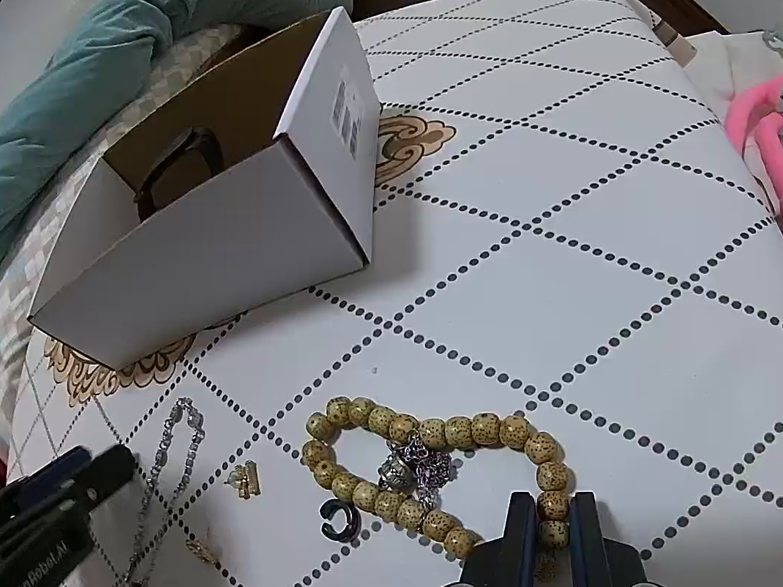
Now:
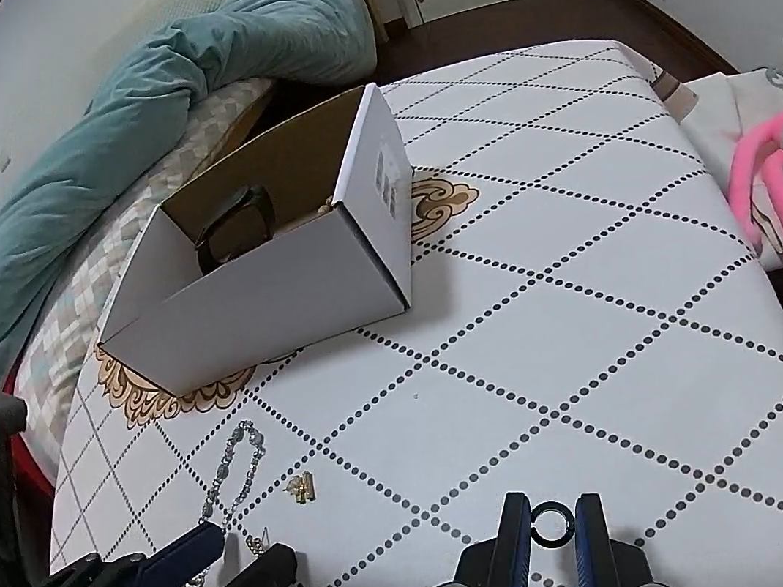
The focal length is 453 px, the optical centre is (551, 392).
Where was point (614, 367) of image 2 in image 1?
[616, 340]
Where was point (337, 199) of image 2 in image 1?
[281, 130]
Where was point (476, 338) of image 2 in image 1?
[447, 299]
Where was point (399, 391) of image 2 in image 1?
[355, 364]
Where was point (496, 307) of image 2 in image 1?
[473, 262]
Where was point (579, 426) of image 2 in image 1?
[573, 411]
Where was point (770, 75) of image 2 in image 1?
[767, 38]
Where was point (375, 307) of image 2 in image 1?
[329, 262]
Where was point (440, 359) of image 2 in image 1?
[404, 324]
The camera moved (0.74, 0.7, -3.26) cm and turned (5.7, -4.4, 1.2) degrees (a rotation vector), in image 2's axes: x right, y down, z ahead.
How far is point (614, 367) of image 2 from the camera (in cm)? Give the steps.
Same point in image 1: (616, 340)
Lens distortion: small
Corrected for the turn = (616, 340) rotated by (-5.7, 4.4, -1.2) degrees = (651, 383)
Shift in x = 651 − 614 = 37 px
Pixels from centre = 651 − 551 = 100 px
Depth = (focal length × move right − pixels from centre × move ahead) / shift = (453 × 0.74 − 100 × (-3.26)) / 37 = (335.22 − (-326)) / 37 = 661.22 / 37 = 17.9 cm
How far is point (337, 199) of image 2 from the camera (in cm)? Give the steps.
Same point in image 1: (281, 130)
Lens distortion: too large to triangulate
Depth ≈ 14.3 cm
